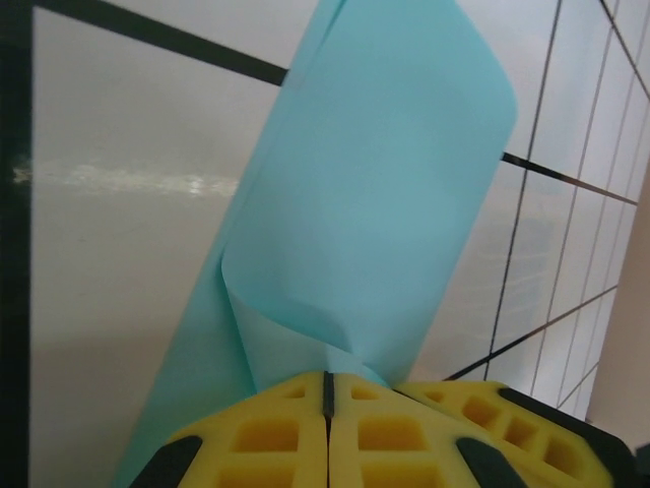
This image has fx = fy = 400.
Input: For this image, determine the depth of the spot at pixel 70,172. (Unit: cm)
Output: Roughly 6.1cm
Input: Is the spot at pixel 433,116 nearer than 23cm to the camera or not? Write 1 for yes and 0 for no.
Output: 1
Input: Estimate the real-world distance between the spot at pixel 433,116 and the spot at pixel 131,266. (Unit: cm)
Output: Roughly 10.0cm
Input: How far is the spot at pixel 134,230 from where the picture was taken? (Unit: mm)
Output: Roughly 70mm
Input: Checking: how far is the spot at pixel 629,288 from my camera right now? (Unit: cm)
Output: Roughly 51.9cm
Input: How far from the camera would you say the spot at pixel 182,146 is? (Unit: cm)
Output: Roughly 7.3cm
